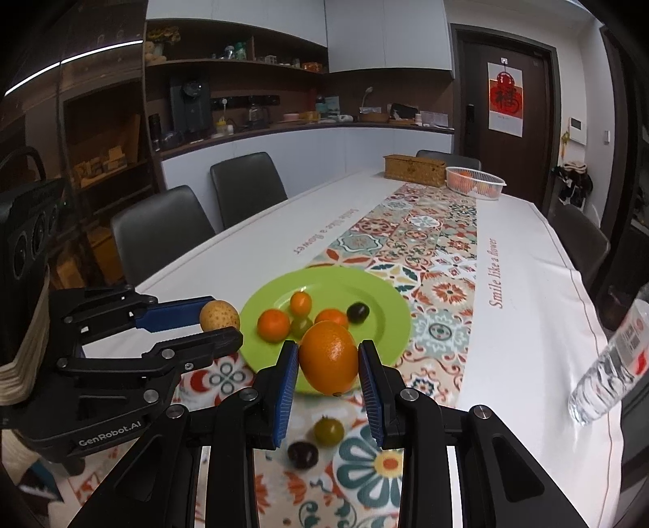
Depth-wise, which is further back, the counter seen at (308, 127) or the large orange seen at (329, 358)?
Answer:
counter
nearer the camera? the spot at pixel (219, 363) or the kettle seen at (255, 113)
Answer:
spot at pixel (219, 363)
The green plate seen at (385, 309) is how far from the camera in cm?
Answer:
31.7
What's the z-distance of the spot at pixel (271, 132) from the camera in cm?
Answer:
120.3
